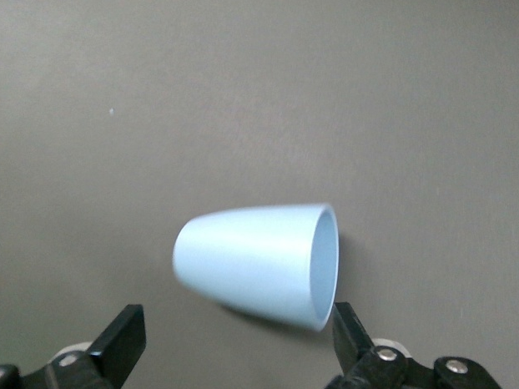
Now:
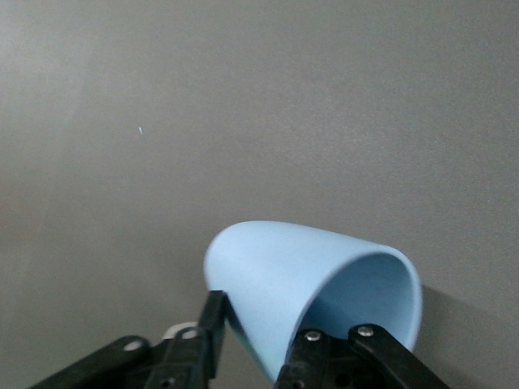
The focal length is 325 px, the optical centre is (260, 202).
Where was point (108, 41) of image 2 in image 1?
[90, 22]
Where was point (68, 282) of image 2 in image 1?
[8, 243]
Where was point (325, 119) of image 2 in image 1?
[275, 134]
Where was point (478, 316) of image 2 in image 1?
[359, 291]
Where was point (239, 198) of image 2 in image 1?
[196, 185]
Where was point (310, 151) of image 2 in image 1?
[260, 157]
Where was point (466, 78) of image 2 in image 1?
[376, 125]
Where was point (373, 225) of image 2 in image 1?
hidden
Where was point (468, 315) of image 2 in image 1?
[353, 290]
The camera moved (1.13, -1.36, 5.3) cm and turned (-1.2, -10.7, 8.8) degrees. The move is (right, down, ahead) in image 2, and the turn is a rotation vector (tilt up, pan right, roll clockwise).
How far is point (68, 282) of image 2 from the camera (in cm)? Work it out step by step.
In image 1: (8, 243)
Lens distortion: small
With the camera's turn undone = (8, 243) rotated by (1.2, 10.7, -8.8) degrees = (101, 261)
Disparity in x = 101 - 68 = 33 px
Pixels from centre = 101 - 260 = -159 px
Depth = (focal length * move right - pixels from centre * move ahead) / disparity = (325 * 1.13 - (-159) * 5.3) / 33 = (367.25 - (-842.7)) / 33 = 1209.95 / 33 = 36.7 cm
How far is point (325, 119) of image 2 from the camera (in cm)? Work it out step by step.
In image 1: (275, 134)
Lens distortion: small
With the camera's turn undone = (275, 134) rotated by (1.2, 10.7, -8.8) degrees = (325, 119)
Disparity in x = 325 - 325 = 0 px, too small to triangulate
Depth by eye ~ 22.4 cm
